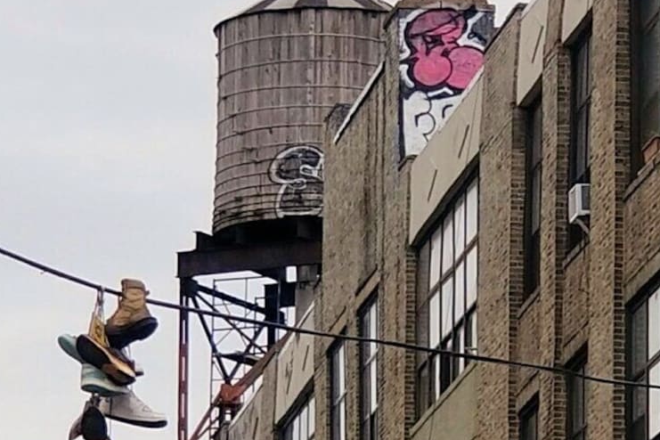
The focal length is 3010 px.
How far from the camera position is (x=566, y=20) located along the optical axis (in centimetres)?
3387

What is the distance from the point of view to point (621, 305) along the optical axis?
31.0 m

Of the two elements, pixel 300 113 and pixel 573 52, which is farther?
pixel 300 113

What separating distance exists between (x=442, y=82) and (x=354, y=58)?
19200 millimetres

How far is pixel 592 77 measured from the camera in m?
32.9

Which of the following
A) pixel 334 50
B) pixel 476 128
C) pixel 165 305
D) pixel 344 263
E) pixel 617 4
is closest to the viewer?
pixel 165 305

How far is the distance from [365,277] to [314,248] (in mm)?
16958

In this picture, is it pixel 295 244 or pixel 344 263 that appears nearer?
pixel 344 263

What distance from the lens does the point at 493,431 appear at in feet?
118

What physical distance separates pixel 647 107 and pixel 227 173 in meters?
30.8

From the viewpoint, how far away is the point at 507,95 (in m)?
36.4

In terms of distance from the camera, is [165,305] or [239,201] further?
[239,201]

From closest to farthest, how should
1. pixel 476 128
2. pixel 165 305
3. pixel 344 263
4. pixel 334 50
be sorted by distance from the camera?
pixel 165 305, pixel 476 128, pixel 344 263, pixel 334 50

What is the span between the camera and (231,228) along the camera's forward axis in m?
61.4

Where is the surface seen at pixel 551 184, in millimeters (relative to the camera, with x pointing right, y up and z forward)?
(2509, 398, 34001)

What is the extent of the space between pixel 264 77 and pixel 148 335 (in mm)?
37267

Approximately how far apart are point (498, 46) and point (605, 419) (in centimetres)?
732

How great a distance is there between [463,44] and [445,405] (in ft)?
17.9

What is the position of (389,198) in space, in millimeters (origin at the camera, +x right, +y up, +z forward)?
(840, 307, 42312)

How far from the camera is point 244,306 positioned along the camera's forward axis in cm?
6372

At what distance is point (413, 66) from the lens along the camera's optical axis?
4162 cm

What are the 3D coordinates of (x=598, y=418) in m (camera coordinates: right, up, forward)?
(2.81, -2.08, 31.54)

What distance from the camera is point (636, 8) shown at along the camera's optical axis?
31732mm
